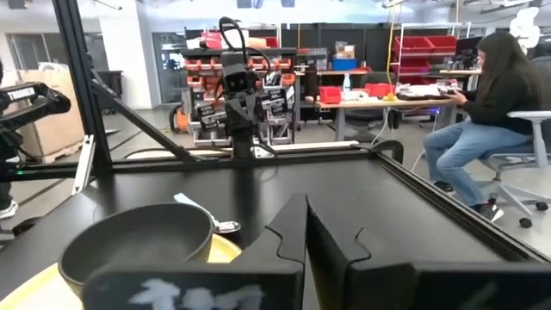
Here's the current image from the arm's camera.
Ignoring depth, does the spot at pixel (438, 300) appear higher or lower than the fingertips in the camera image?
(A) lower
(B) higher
A
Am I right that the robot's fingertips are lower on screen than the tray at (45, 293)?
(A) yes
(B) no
B
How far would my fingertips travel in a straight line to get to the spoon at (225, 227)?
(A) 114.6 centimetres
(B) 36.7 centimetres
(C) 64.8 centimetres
B
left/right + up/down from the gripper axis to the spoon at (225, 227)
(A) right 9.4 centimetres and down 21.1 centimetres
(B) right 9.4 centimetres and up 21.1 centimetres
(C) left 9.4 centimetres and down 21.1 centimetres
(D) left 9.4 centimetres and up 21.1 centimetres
C
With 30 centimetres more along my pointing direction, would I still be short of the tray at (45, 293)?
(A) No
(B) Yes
A
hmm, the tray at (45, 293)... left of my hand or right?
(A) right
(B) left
B
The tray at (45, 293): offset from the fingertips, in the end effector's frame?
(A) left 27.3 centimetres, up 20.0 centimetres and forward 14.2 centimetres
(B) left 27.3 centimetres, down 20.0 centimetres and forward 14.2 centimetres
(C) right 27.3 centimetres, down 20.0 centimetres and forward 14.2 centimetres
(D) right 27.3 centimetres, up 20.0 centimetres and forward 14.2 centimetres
B
